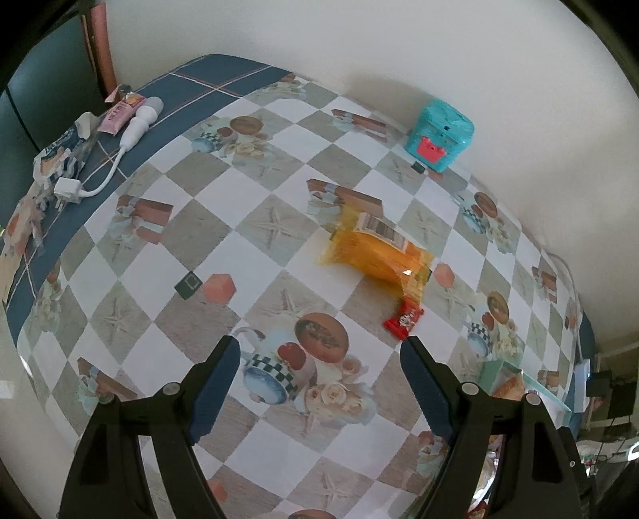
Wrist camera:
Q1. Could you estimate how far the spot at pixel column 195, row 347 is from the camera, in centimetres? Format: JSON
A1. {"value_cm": 19.1}

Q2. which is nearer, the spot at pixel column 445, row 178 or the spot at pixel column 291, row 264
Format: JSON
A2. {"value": "spot at pixel column 291, row 264"}

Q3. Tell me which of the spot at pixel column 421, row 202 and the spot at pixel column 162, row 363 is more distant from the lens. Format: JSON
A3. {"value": "spot at pixel column 421, row 202"}

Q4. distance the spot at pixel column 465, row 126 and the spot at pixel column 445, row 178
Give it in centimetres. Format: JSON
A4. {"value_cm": 9.4}

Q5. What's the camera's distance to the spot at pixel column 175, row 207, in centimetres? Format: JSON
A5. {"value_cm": 23.1}

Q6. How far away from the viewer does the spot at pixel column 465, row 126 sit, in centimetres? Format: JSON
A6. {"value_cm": 25.2}

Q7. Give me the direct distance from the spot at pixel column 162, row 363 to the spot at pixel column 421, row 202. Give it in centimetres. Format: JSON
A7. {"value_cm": 34.8}

